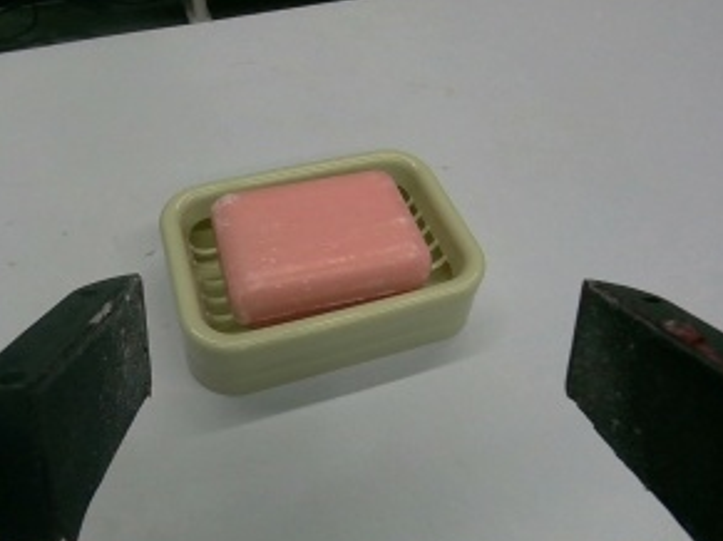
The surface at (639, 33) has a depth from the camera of 40.6 centimeters.
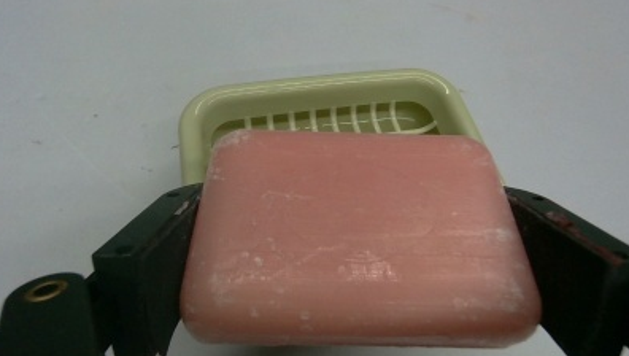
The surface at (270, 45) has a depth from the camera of 20.3 centimeters.
